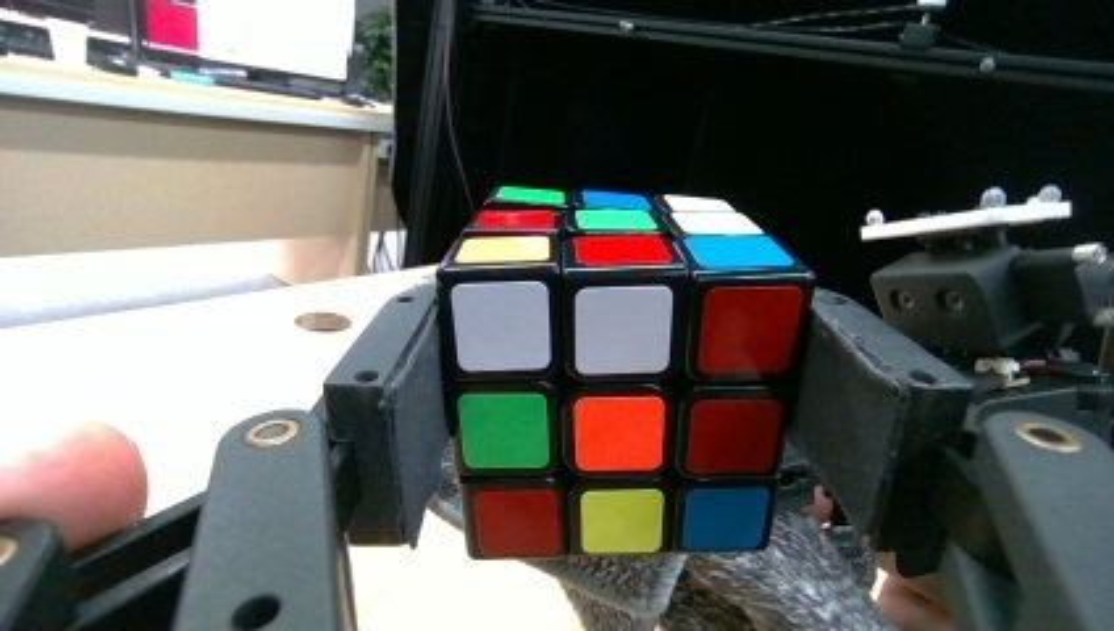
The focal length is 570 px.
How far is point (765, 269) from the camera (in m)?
0.089
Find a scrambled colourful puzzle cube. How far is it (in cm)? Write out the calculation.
Location: (623, 298)
Opposite edges: (445, 372), (794, 372)
Size in the image = 794 - 445 = 349 px
Actual size ≈ 5.7 cm
Distance from the camera = focal length × actual size / size in the image = 570 × 5.7 / 349 = 9.3 cm
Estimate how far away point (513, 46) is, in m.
1.437
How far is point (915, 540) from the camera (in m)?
0.075
